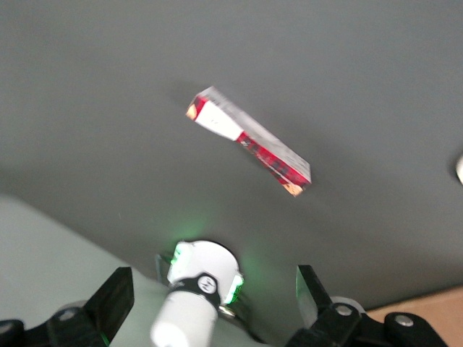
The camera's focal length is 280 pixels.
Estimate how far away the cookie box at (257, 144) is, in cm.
46.0
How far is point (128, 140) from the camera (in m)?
0.609
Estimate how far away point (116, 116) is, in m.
0.586
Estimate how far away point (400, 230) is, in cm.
56.4
